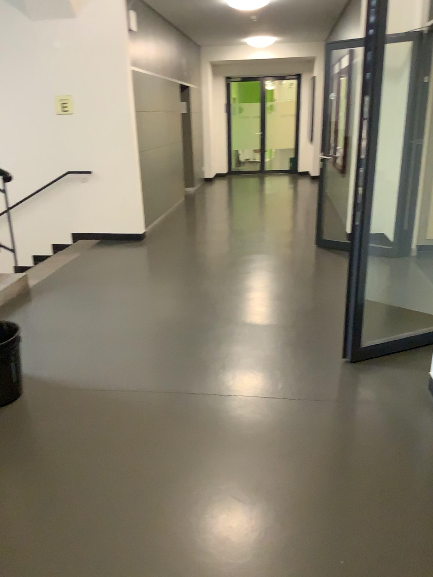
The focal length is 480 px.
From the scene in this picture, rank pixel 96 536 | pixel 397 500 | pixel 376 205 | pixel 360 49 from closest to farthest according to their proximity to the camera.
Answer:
pixel 96 536, pixel 397 500, pixel 360 49, pixel 376 205

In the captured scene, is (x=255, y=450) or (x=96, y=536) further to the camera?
(x=255, y=450)

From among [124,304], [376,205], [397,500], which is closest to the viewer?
[397,500]

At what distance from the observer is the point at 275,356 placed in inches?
125

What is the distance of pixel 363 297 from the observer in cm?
376

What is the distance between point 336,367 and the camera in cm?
301

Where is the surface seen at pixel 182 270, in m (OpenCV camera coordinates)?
(-0.34, -0.12, 4.98)

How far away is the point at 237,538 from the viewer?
180 centimetres

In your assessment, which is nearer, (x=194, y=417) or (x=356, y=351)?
(x=194, y=417)

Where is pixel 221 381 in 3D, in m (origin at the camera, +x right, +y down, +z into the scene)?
(0.03, 0.59, 2.88)

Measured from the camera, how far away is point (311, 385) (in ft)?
9.23

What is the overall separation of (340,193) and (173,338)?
1.92 metres

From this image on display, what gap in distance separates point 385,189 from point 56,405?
2.65 m

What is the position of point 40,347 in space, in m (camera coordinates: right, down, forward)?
(-1.23, 0.46, 3.38)

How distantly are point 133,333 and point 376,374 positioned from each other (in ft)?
5.65

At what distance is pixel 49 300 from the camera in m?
4.27

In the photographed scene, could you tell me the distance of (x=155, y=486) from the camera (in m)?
2.06

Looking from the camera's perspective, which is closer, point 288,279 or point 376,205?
point 376,205

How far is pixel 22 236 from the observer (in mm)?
4797

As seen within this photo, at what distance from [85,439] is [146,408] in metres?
0.38

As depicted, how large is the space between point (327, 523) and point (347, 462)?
381mm

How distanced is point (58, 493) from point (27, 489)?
146 mm

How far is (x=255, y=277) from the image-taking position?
4.69 meters
